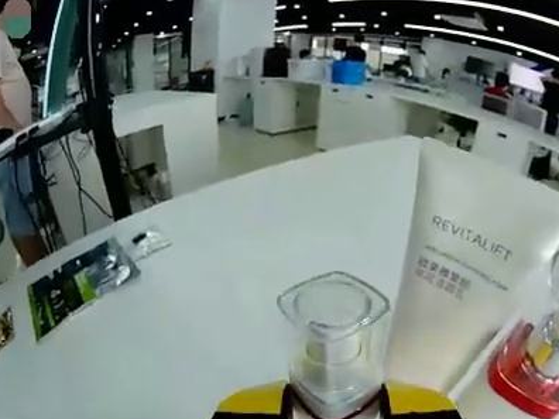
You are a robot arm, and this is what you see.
Tell me how far into the scene the spot at (484, 390) sits, measured from the camera. Tell me briefly.
0.076 meters from the camera.
What's the 3D distance the spot at (484, 390) to the spot at (144, 332)? Tell me briefly.
Looks like 0.268 meters.
Say the depth of the spot at (547, 294). Tell me briefly.
0.065 meters from the camera.
